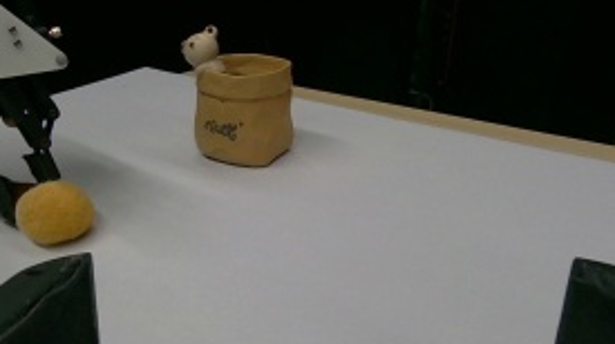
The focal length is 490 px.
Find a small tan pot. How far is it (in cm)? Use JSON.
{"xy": [242, 106], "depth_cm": 38.3}
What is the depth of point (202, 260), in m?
0.303
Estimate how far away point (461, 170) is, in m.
0.385
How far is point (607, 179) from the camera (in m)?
0.360
